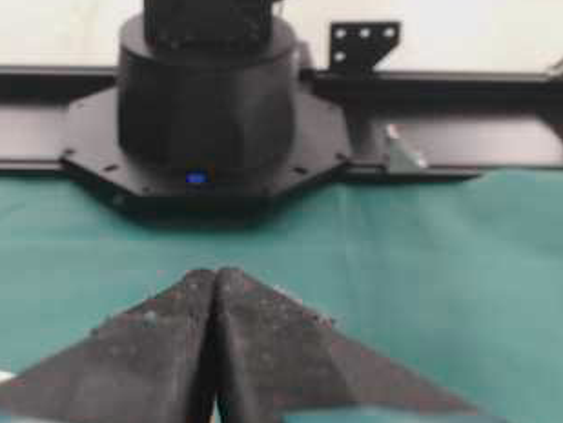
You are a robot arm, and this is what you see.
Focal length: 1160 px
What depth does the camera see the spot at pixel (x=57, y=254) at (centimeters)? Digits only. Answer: 73.0
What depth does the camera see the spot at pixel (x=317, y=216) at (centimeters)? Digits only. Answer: 78.7
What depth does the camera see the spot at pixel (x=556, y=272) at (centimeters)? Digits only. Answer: 74.1
